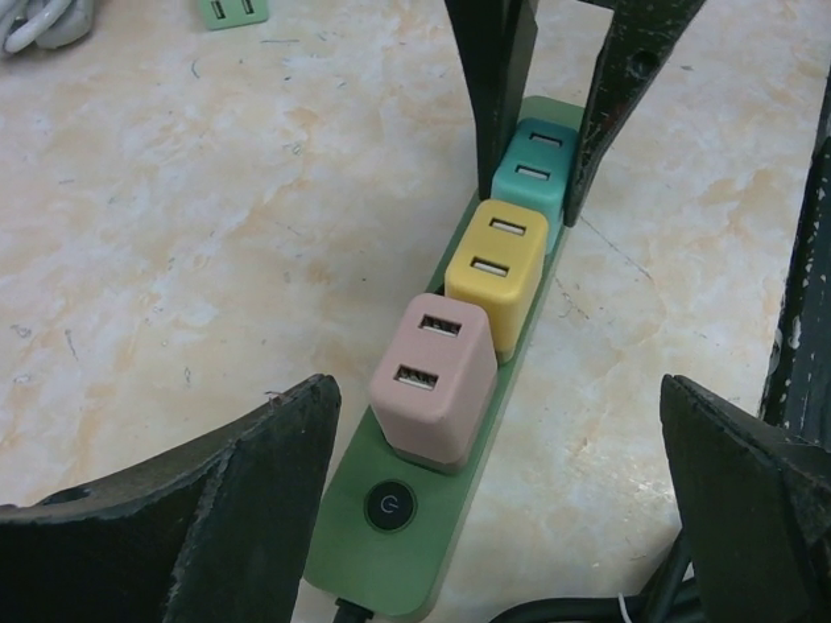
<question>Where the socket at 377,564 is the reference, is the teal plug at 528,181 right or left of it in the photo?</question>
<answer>Right.</answer>
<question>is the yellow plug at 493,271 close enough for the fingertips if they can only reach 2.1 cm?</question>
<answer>No.</answer>
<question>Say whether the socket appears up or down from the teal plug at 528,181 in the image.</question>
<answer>Down.</answer>
